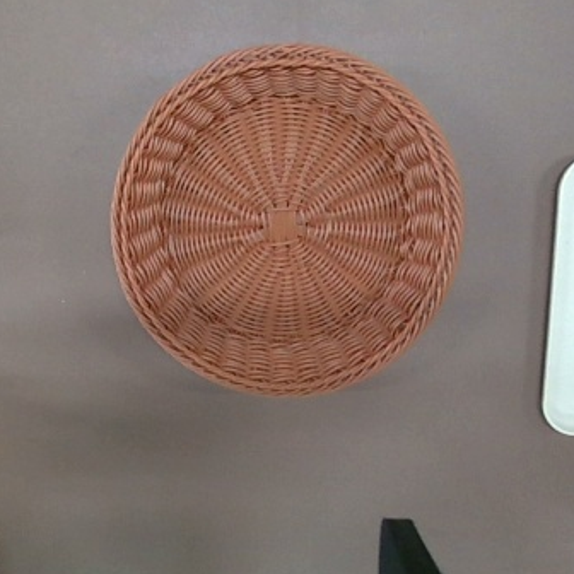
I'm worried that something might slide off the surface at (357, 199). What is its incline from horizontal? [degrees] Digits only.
1
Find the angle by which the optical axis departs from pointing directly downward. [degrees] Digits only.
11
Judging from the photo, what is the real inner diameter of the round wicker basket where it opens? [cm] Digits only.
27.5
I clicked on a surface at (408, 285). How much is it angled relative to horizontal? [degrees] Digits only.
52
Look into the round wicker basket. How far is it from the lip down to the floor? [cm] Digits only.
4.7
